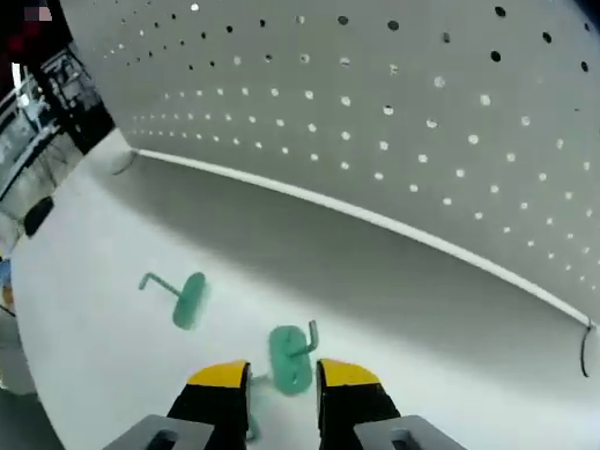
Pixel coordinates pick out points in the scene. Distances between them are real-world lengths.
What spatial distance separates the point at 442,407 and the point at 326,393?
11.0 cm

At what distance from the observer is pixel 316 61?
0.394 feet

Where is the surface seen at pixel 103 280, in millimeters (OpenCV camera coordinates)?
(-203, 53, 189)

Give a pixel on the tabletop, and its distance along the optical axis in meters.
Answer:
(429, 342), 0.136 meters

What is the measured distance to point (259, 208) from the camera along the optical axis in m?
0.22

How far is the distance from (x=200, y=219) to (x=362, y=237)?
149 millimetres

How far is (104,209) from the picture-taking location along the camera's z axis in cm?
25.9

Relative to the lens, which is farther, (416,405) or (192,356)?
(192,356)

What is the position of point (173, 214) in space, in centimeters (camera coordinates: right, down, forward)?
(-13.0, -1.3, 23.2)

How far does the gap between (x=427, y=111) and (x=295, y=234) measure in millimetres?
136

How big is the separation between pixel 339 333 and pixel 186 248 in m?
0.15

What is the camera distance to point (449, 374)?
120mm

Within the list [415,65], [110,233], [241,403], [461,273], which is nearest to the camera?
[241,403]

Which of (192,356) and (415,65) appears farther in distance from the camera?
(192,356)

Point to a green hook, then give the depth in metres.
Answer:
(288,358), 0.136 metres

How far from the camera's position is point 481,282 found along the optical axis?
156 mm

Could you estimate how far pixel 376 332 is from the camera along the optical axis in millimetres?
146

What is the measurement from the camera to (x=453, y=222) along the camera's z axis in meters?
0.15

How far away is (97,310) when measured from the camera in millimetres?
168
